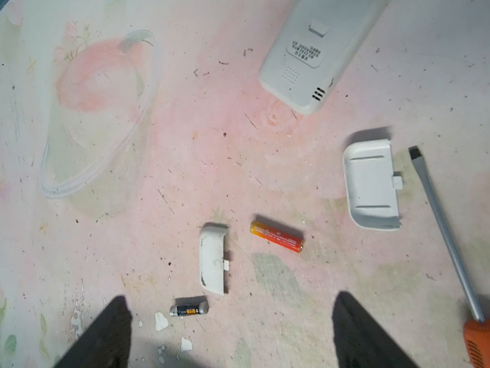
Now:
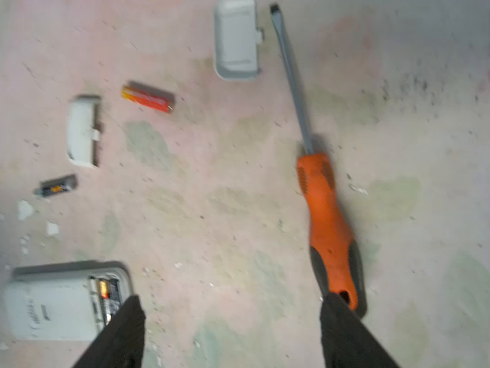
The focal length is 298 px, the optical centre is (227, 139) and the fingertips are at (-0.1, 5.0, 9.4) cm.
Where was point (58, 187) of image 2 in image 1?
[192, 310]
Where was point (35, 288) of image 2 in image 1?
out of view
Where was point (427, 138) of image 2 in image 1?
out of view
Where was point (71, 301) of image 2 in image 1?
out of view
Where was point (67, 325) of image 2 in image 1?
out of view
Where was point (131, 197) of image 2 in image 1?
[262, 328]
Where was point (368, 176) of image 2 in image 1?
out of view
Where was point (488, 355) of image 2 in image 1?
out of view
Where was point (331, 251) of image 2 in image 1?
out of view
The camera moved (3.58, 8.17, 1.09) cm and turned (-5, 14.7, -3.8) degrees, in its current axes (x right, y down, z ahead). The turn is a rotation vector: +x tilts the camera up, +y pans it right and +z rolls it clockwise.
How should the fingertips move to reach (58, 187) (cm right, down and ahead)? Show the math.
Same point in image 1: (192, 310)
Lens distortion: small, but non-square pixels can throw off triangulation
Estimated depth ≈ 26.2 cm
Right of the camera ≈ -14.9 cm
Down from the camera ≈ 3.9 cm
From the fingertips = (right, down, depth) - fingertips = (-14.9, 3.9, 26.2) - (-0.1, 5.0, 9.4) = (-14.8, -1.1, 16.8) cm
Would closing now pinch that exact spot? no
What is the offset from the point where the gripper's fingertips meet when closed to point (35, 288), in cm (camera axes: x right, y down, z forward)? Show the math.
Same point in image 1: out of view, so can't triangulate
Estimated depth ≈ 27.0 cm
Right of the camera ≈ -17.5 cm
Down from the camera ≈ 12.6 cm
From the fingertips = (right, down, depth) - fingertips = (-17.5, 12.6, 27.0) - (-0.1, 5.0, 9.4) = (-17.4, 7.6, 17.6) cm
Would closing now pinch that exact spot? no
